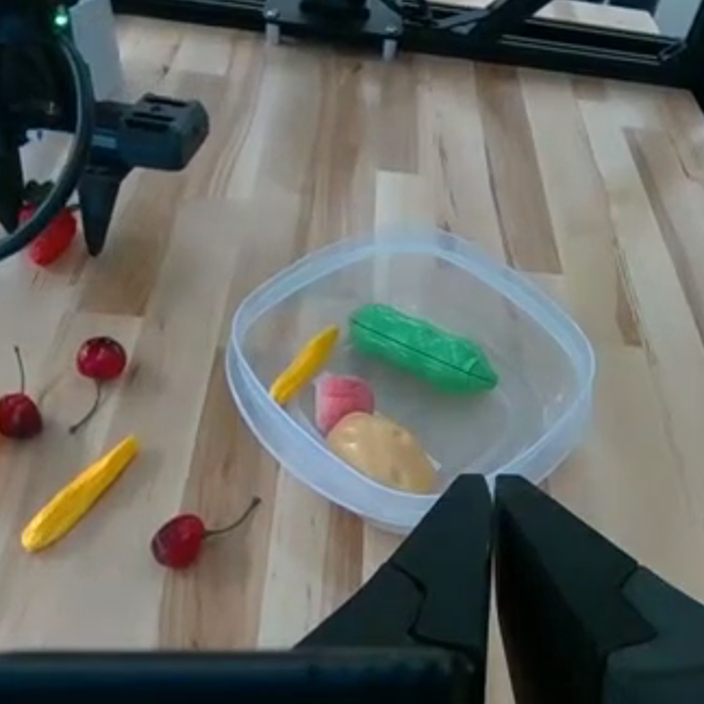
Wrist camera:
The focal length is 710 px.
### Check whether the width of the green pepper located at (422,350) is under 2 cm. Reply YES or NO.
NO

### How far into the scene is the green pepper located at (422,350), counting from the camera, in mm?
392 mm

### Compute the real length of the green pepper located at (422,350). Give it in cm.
9.1 cm

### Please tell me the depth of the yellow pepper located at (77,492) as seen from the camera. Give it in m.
0.326 m

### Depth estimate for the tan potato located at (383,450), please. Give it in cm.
34.9 cm

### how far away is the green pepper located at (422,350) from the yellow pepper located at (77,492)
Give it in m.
0.186 m

